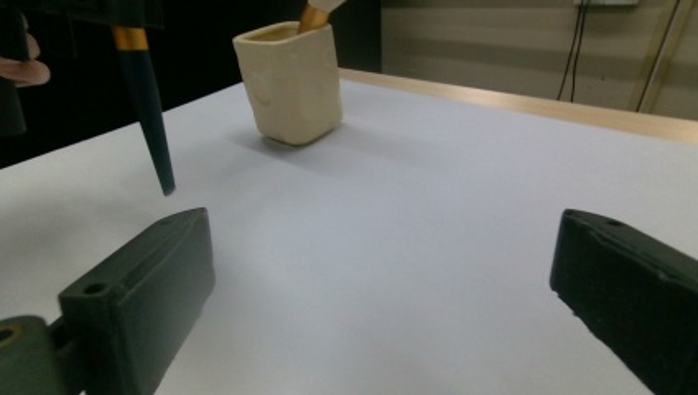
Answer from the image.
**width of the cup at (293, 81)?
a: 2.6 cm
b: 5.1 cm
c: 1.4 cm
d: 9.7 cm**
d: 9.7 cm

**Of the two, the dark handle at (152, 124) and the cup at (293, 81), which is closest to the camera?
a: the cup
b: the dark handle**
b: the dark handle

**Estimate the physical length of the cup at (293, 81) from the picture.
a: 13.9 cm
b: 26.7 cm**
a: 13.9 cm

